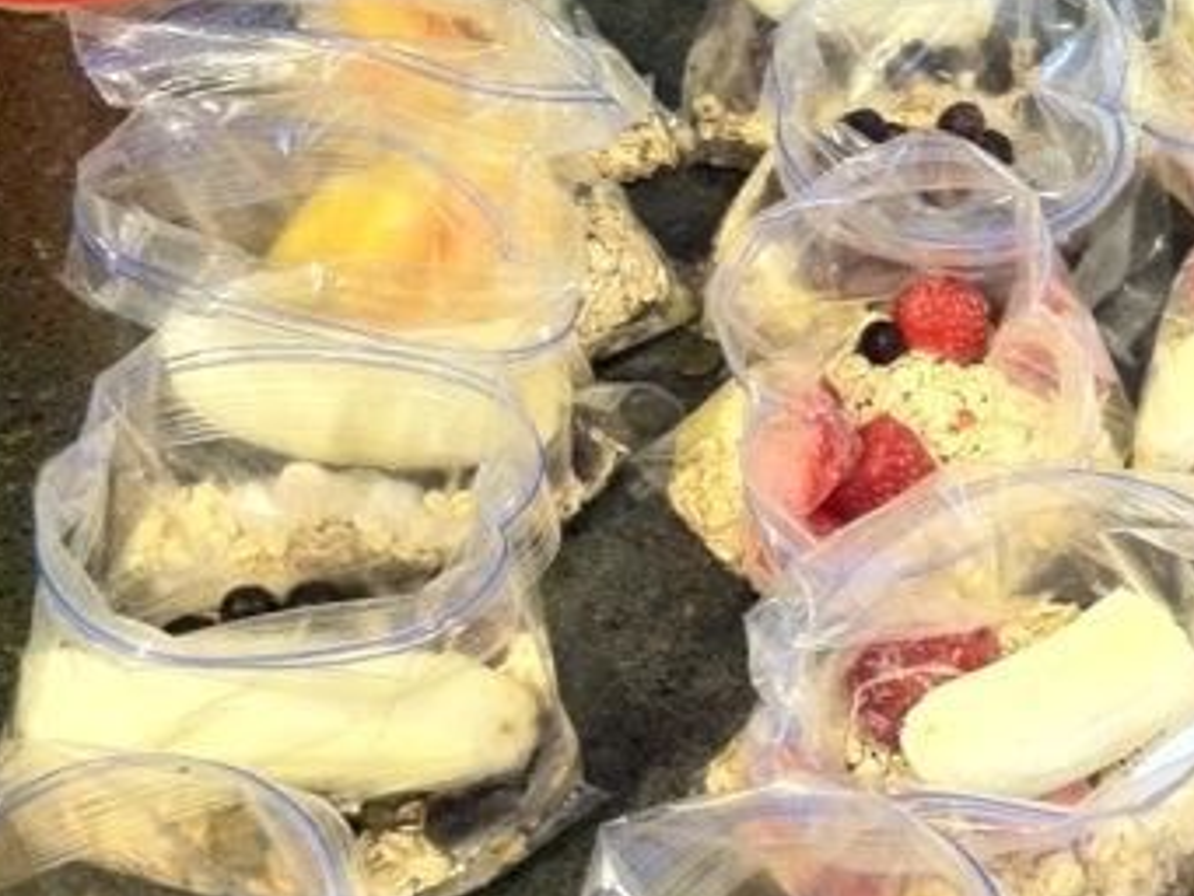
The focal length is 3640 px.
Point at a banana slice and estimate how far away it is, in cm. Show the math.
Location: (288, 715)
Edges: (15, 701), (533, 736)
Size in the image = sqrt((533 - 15)**2 + (736 - 701)**2) = 519 px
Actual size ~ 11.9 cm
Distance from the camera = focal length * actual size / size in the image = 3640 * 11.9 / 519 = 83.5 cm
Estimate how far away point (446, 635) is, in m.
0.84
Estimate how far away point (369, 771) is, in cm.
84.0
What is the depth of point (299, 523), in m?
0.90
